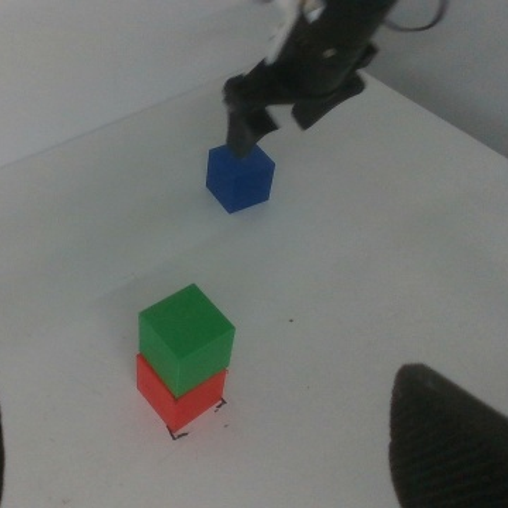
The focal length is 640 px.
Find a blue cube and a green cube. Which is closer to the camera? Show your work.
Blue cube: at (239, 177), depth ≈ 63.1 cm
Green cube: at (185, 329), depth ≈ 44.5 cm
Comparison: 44.5 < 63.1
Answer: green cube
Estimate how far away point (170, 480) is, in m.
0.479
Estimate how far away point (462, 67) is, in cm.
90.2
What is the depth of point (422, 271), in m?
0.606
